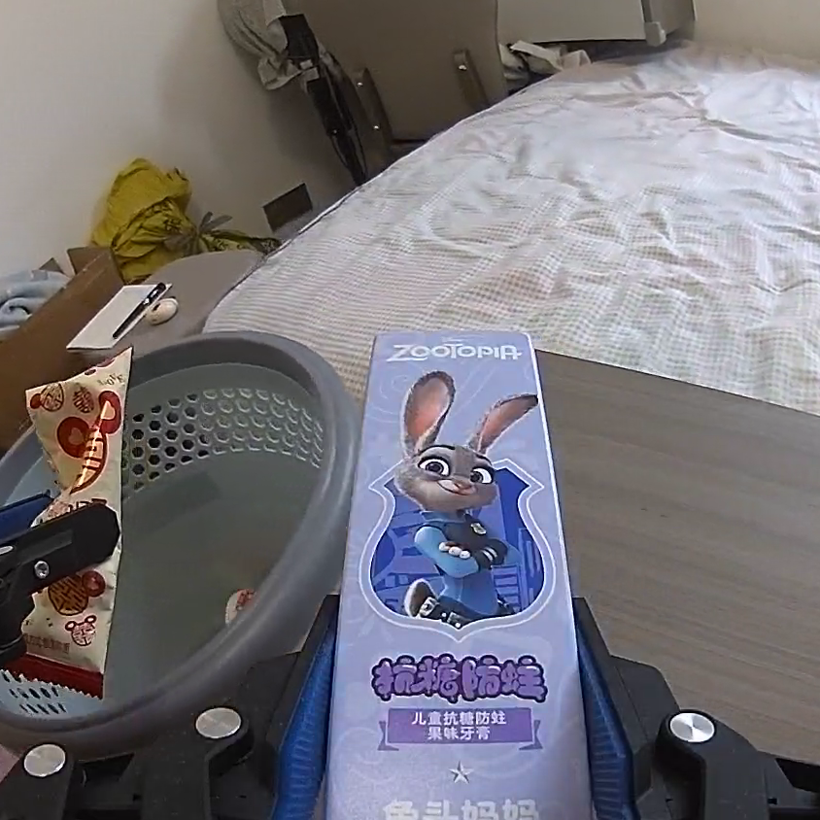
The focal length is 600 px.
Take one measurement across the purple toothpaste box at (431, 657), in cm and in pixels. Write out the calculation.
Physical size ≈ 4.2 cm
Opposite edges: (335, 657), (576, 657)
Apparent size = 576 − 335 = 241 px
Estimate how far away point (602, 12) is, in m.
0.987
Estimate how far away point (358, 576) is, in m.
0.109
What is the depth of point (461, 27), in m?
0.990
